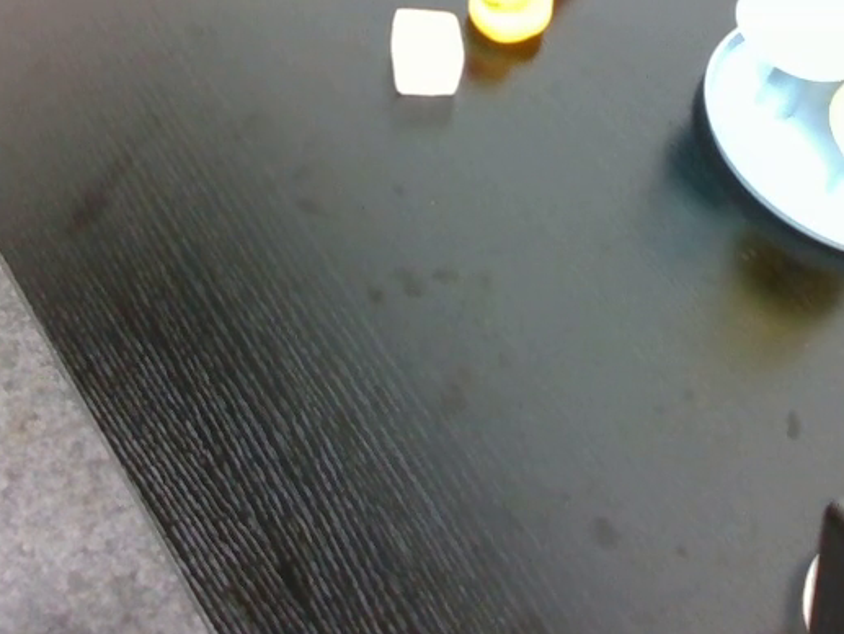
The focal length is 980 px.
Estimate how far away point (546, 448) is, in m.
0.458
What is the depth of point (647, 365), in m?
0.491
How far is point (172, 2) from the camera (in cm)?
55.9
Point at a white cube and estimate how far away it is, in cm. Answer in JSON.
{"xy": [426, 35], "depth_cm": 56.0}
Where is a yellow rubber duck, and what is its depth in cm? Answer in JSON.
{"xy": [510, 0], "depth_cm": 58.6}
